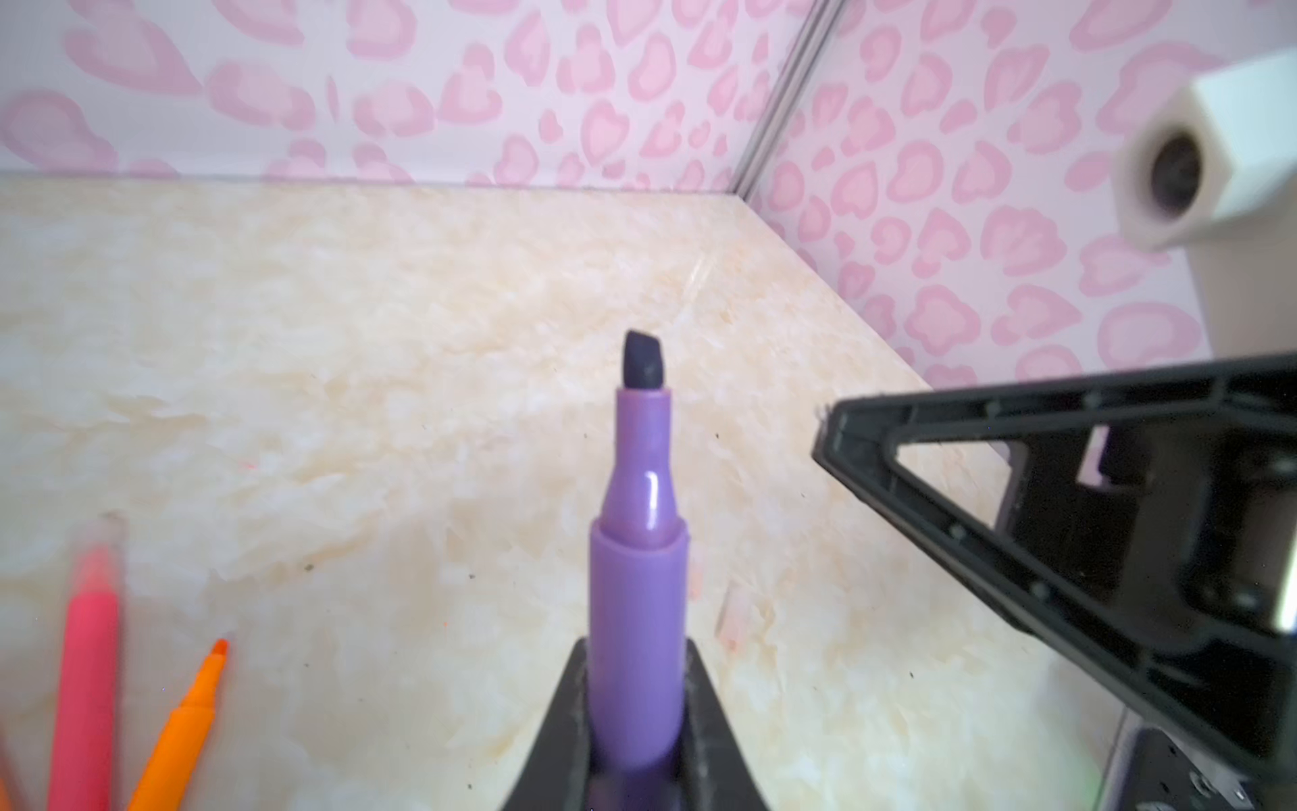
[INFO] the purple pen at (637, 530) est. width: 1.4 centimetres.
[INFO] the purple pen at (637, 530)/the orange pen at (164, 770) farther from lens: The orange pen.
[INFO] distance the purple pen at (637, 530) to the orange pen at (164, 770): 24.4 centimetres.
